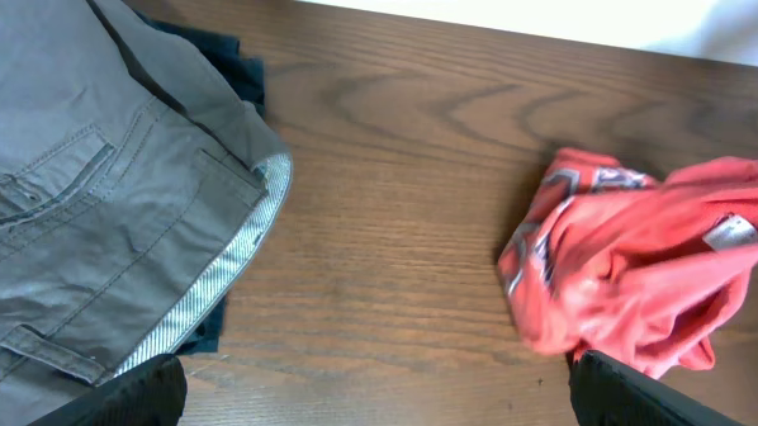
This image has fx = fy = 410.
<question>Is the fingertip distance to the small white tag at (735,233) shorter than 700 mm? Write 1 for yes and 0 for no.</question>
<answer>1</answer>
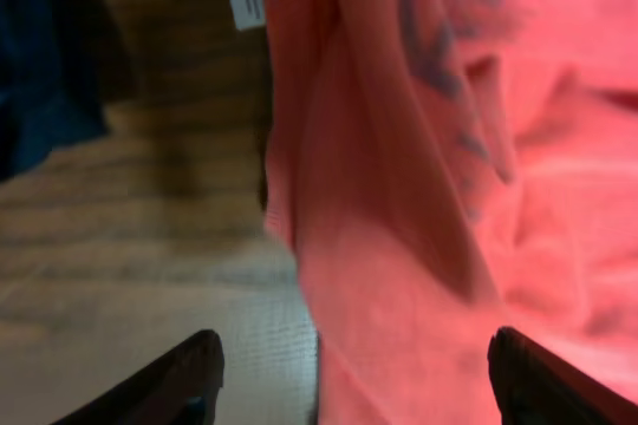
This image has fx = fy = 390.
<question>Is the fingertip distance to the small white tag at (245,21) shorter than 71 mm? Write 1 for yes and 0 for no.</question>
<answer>0</answer>
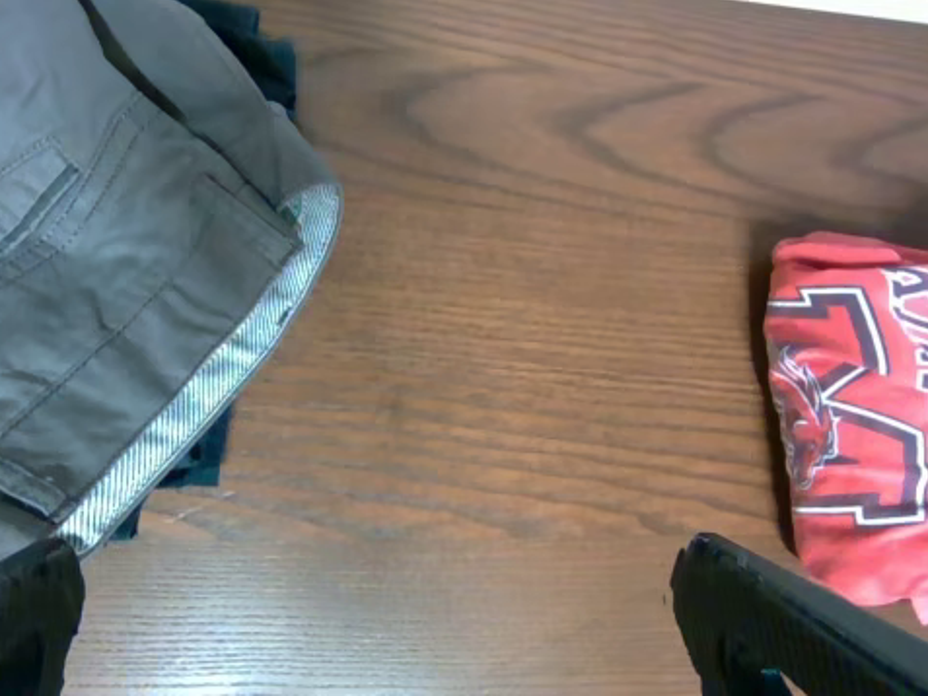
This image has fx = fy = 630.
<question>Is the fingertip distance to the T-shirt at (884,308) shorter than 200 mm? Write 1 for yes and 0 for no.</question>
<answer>0</answer>
